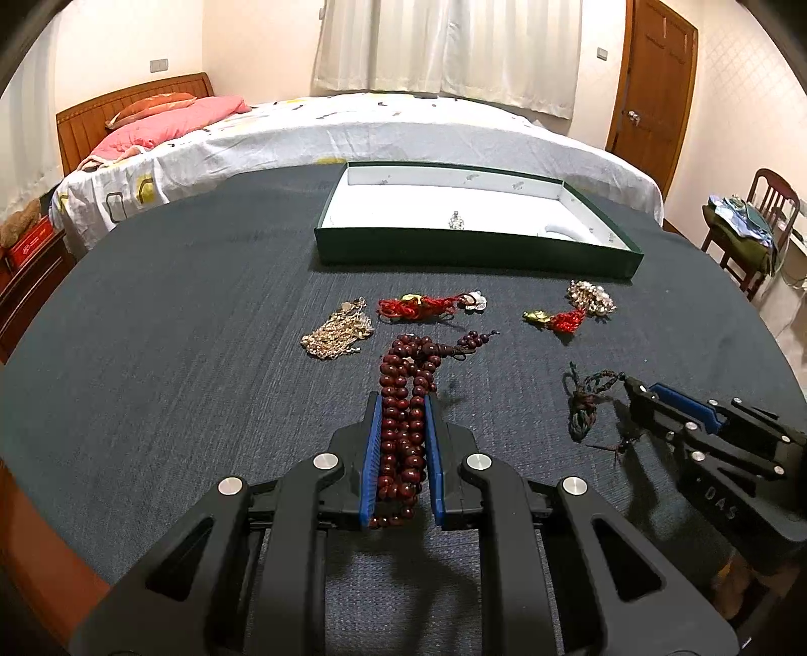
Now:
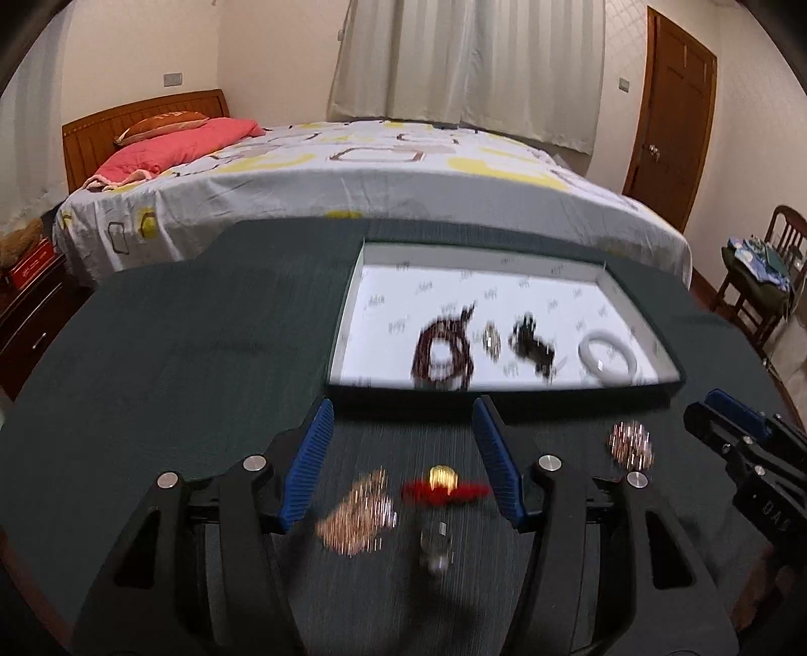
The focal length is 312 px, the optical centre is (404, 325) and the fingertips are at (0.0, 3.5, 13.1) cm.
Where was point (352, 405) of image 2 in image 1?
[337, 263]
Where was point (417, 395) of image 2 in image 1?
[391, 231]
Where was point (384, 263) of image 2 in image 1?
[365, 184]
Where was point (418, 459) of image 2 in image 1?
[393, 291]
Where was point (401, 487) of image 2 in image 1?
[378, 306]
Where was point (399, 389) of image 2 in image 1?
[375, 228]
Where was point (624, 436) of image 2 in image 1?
[583, 288]
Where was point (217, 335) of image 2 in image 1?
[222, 233]
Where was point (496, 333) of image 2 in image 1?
[460, 218]
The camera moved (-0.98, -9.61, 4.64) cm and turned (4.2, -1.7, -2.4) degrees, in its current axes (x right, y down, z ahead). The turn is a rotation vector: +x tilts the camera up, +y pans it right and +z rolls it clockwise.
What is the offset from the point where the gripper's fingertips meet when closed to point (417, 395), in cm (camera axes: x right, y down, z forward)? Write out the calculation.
Match in image 1: (391, 231)
Lens distortion: small
Corrected for the turn = (391, 231) rotated by (-4.2, 1.7, 2.4) degrees = (404, 255)
Shift in y = 255 − 395 = -140 px
Pixels from centre = 255 − 325 = -70 px
Depth = (focal length × move down − pixels from centre × move ahead) / shift = (312 × (-9.61) − (-70) × 4.64) / (-140) = (-2998.32 − (-324.8)) / (-140) = -2673.52 / (-140) = 19.1 cm
Right of the camera = (x − centre x) × depth / focal length = (417 − 404) × 19.1 / 312 = 0.8 cm
Down from the camera = (y − centre y) × depth / focal length = (395 − 325) × 19.1 / 312 = 4.3 cm
From the fingertips = (right, down, depth) − fingertips = (0.8, 4.3, 19.1) − (0.0, 3.5, 13.1) = (0.8, 0.8, 6.0) cm
Between the fingers? no
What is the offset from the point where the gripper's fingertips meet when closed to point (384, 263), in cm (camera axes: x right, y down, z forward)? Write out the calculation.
Match in image 1: (365, 184)
Lens distortion: too large to triangulate
Depth ≈ 36.3 cm
Right of the camera ≈ -2.3 cm
Down from the camera ≈ -7.4 cm
From the fingertips = (right, down, depth) − fingertips = (-2.3, -7.4, 36.3) − (0.0, 3.5, 13.1) = (-2.3, -10.9, 23.2) cm
Between the fingers? no
